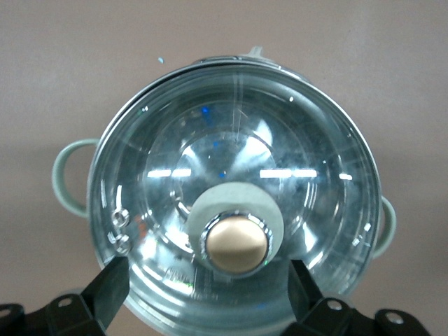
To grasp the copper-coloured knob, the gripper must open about 0.04 m.
